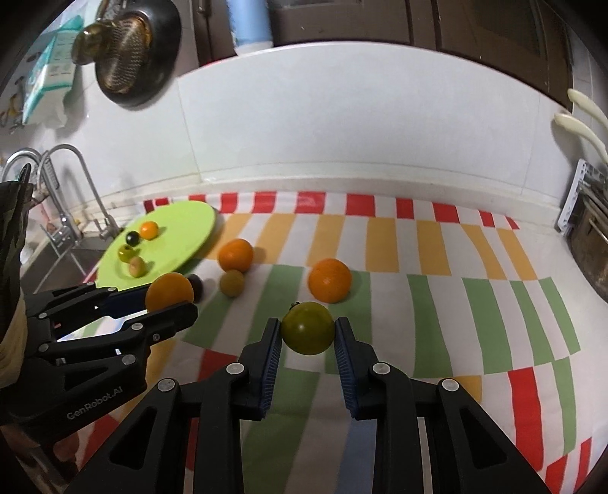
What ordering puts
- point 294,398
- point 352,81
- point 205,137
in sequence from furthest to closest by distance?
1. point 205,137
2. point 352,81
3. point 294,398

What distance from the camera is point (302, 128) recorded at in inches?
11.65

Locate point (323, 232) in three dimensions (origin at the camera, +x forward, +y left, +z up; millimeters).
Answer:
(298, -21, 38)

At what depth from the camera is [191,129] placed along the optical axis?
31.0 centimetres

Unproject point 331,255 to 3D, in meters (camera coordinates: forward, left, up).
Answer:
(0.265, -0.028, 0.007)

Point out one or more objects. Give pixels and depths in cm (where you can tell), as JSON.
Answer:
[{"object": "green tomato", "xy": [308, 333], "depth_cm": 11.0}, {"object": "dark strainer", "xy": [129, 57]}]

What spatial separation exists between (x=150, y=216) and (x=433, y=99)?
0.503 meters

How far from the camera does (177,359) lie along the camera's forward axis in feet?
0.584

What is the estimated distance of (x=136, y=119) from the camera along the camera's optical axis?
0.293m

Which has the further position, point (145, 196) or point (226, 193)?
point (145, 196)

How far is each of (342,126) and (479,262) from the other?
0.255m

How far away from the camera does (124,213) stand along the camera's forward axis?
436 millimetres

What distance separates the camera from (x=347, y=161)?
1.054 ft

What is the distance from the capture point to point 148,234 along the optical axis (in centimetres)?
31.3

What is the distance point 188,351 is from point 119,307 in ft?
0.275

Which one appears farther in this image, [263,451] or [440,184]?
[440,184]

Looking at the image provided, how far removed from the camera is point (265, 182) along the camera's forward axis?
1.149ft

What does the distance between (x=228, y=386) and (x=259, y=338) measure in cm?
13.0
